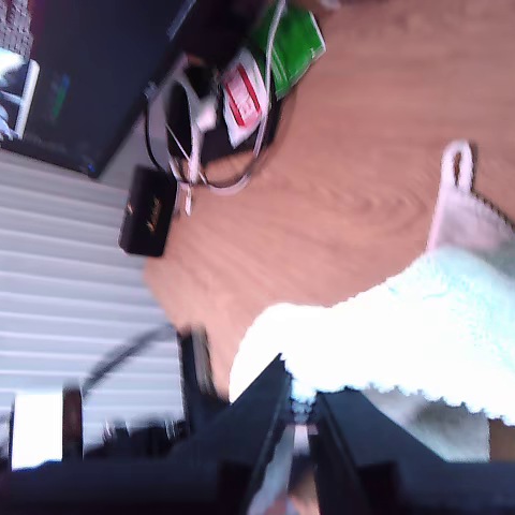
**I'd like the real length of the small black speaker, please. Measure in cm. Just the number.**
15.4

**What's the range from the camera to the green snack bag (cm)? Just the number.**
55.2

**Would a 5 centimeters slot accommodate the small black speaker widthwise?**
no

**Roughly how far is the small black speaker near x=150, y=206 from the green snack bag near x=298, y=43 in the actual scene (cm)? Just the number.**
43.2

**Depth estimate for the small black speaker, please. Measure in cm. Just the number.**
86.3

